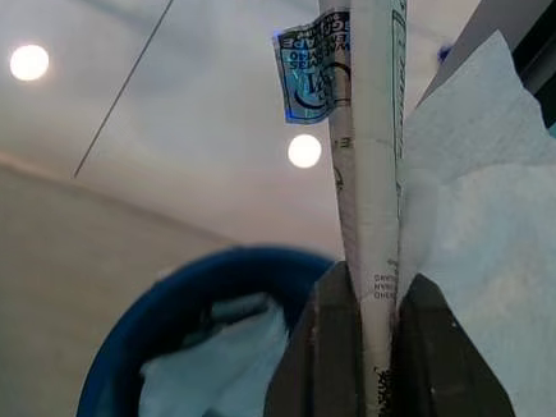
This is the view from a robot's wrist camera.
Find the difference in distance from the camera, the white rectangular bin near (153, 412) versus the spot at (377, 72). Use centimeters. can't see any white rectangular bin
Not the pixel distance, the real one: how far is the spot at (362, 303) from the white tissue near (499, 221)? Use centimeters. 6.0
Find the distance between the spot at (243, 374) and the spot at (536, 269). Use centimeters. 42.9
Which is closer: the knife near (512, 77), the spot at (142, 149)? not in the image
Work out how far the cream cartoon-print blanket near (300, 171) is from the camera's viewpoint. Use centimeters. cream cartoon-print blanket not found
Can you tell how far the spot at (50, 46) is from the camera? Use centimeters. 88.8
